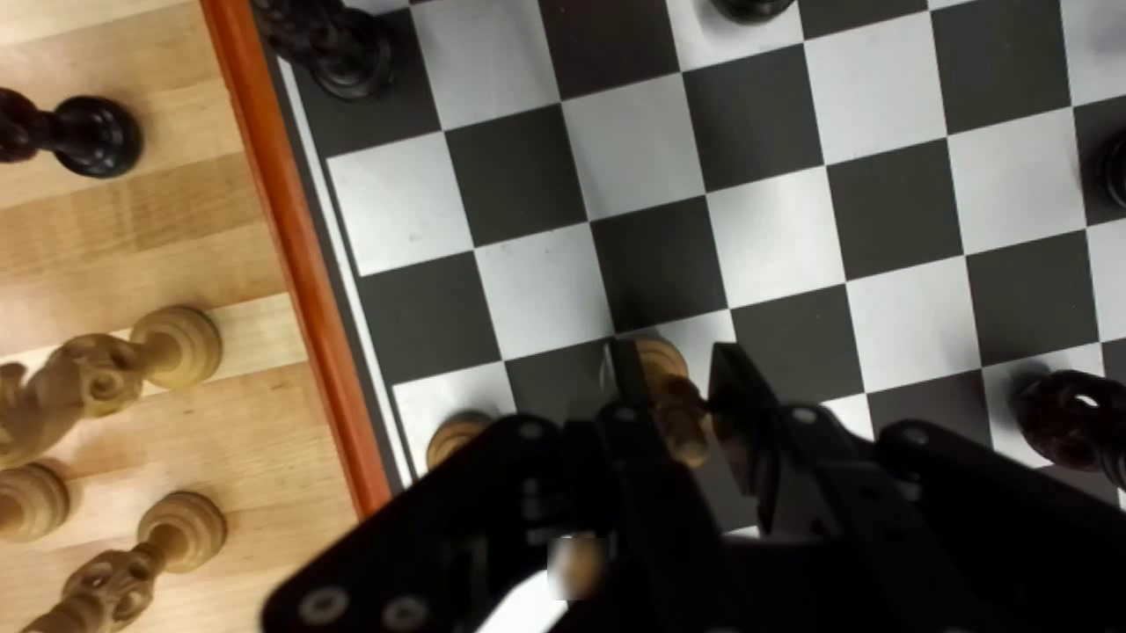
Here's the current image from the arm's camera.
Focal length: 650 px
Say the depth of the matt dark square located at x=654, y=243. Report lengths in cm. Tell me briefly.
The camera is separated from the matt dark square located at x=654, y=243 by 21.8 cm.
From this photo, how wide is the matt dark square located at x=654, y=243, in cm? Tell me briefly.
For the matt dark square located at x=654, y=243, the width is 3.9 cm.
